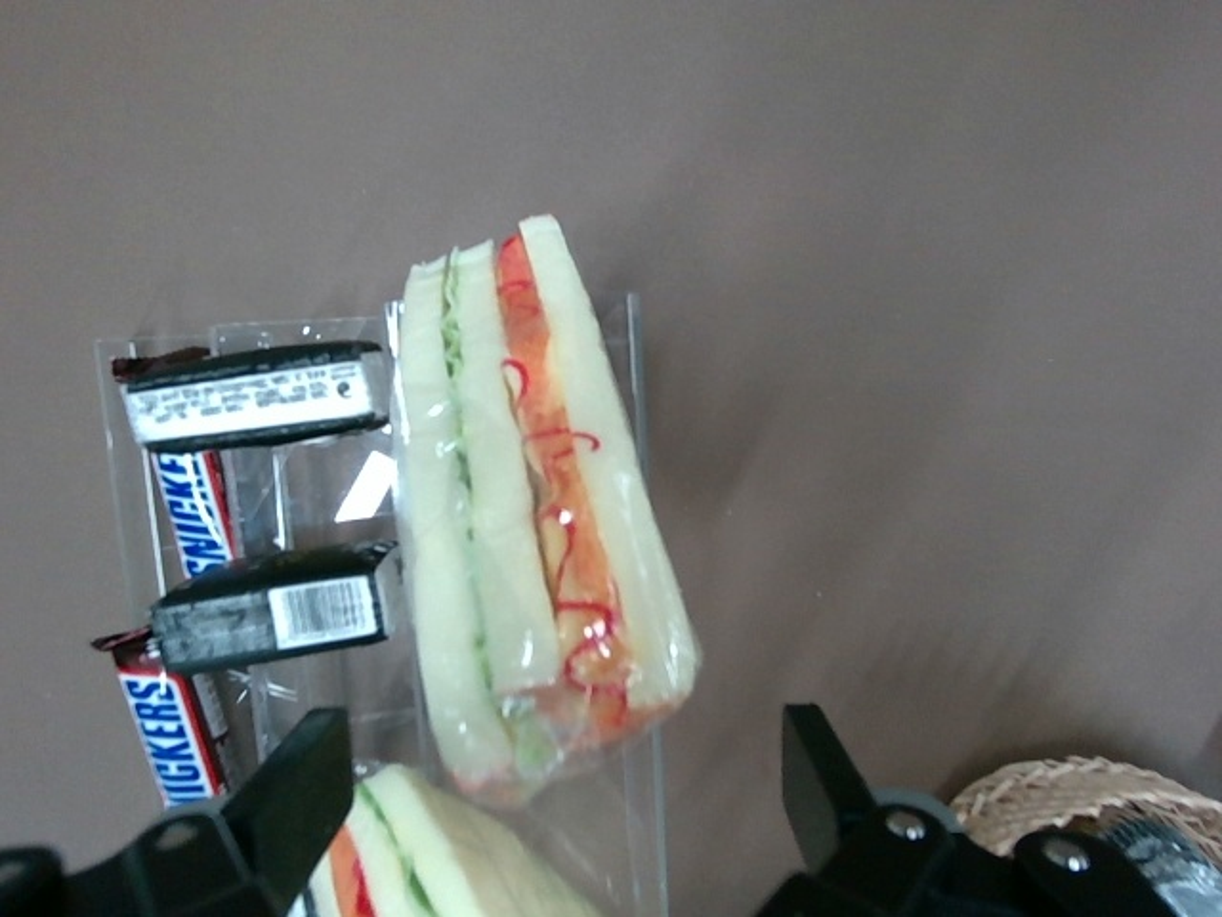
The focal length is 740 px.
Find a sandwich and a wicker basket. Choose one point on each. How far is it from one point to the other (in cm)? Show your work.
Sandwich: pixel (554, 631), depth ≈ 15.4 cm
Wicker basket: pixel (1093, 793), depth ≈ 35.0 cm
Gap across the image ≈ 27.2 cm
Depth gap = 35.0 − 15.4 = 19.6 cm
Distance = √(gap across the image² + depth gap²) = √(27.2² + 19.6²) = 33.5 cm
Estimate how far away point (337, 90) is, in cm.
35.4
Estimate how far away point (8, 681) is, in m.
0.379
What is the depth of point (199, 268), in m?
0.360
